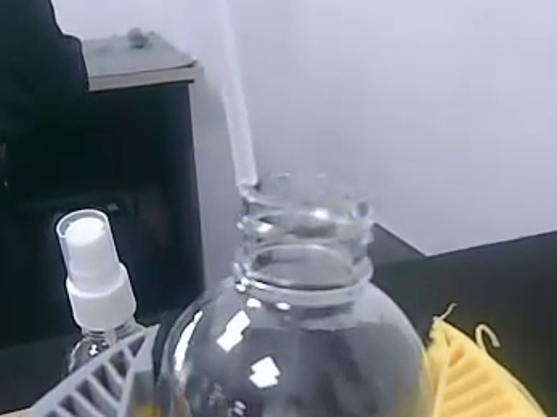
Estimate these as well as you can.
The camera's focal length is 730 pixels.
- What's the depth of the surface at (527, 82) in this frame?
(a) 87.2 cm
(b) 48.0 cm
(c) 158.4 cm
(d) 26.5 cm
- a
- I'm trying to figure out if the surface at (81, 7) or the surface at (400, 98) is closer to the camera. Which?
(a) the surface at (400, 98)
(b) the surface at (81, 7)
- a
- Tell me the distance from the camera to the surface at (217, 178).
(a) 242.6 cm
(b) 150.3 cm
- b
